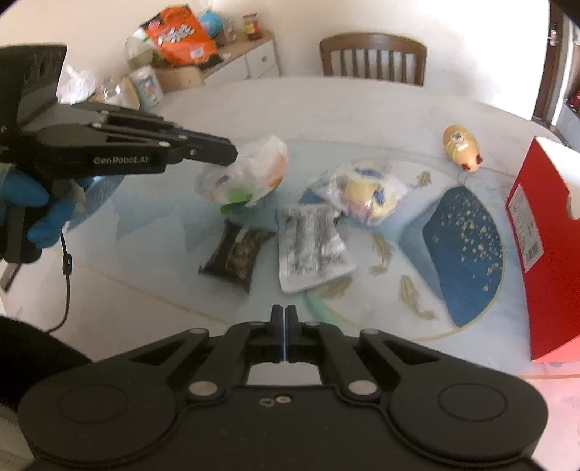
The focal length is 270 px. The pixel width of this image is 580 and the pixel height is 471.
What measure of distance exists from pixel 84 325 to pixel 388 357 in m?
0.342

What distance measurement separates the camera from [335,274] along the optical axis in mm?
244

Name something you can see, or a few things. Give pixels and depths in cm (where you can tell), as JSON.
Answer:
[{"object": "white printed pouch", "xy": [311, 249], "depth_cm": 25.5}, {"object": "clear wrapped yellow bun", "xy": [363, 192]}, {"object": "wooden slat-back chair", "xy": [373, 58], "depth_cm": 90.5}, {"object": "dark rectangular snack packet", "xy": [236, 254], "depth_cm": 24.7}, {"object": "open red cardboard box", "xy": [543, 246]}, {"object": "yellow egg-shaped toy", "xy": [460, 146], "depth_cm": 28.3}]

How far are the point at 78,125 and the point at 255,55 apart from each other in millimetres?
1063

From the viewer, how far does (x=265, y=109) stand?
1.602 feet

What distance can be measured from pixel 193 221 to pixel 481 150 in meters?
0.451

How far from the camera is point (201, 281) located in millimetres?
270

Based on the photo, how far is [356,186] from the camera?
0.260 meters

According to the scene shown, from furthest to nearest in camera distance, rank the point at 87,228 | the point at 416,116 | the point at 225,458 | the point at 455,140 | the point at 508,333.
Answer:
1. the point at 416,116
2. the point at 87,228
3. the point at 455,140
4. the point at 508,333
5. the point at 225,458

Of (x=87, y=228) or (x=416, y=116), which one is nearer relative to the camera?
(x=87, y=228)

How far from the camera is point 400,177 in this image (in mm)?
315

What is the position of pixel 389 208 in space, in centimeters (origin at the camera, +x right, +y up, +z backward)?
(10.3, 3.8, -24.9)

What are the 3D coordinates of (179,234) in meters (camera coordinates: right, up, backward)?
(-0.130, 0.017, -0.317)

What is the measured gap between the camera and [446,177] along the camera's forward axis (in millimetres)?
306

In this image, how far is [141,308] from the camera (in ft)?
0.857

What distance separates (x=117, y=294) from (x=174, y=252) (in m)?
0.091

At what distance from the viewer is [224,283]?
0.265 metres

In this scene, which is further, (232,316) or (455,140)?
(455,140)
